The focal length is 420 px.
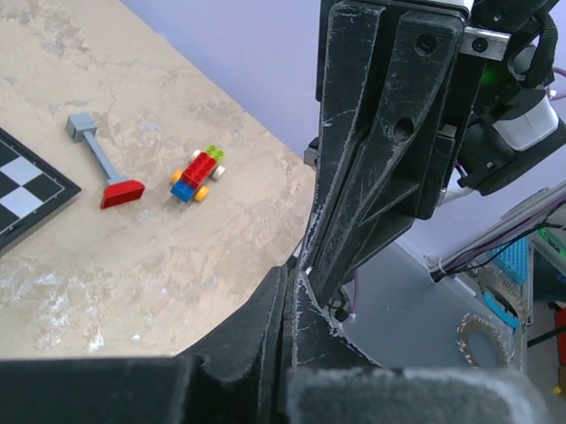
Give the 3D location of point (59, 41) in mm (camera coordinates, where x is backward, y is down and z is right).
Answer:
(-767, -307, -400)

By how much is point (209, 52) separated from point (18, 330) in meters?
0.649

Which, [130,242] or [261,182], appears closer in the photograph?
[130,242]

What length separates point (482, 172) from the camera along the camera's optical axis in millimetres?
506

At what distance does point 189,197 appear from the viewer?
678 millimetres

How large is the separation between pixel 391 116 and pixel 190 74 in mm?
814

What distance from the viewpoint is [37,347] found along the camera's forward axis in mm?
500

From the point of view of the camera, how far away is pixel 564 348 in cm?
253.8

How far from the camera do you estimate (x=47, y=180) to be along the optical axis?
0.592m

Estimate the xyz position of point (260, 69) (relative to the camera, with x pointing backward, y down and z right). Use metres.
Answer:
(-0.876, -0.300, -0.046)

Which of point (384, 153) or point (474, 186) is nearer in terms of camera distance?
point (384, 153)

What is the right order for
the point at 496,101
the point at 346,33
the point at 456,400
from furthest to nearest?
the point at 496,101
the point at 346,33
the point at 456,400

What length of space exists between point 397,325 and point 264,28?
2.096ft

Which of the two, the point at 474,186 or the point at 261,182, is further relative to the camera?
the point at 261,182

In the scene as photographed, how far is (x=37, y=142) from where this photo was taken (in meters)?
0.640

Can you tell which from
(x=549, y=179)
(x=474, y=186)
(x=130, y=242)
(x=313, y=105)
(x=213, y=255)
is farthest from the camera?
(x=313, y=105)

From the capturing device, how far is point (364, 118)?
0.169 metres

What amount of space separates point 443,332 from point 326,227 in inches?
31.18

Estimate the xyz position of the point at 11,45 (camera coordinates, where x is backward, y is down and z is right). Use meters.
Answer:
(-0.711, -0.277, -0.448)

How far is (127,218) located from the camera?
0.645m

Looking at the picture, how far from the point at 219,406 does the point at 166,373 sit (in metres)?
0.015

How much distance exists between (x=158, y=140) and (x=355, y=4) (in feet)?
2.123

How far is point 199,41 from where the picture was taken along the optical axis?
2.966ft
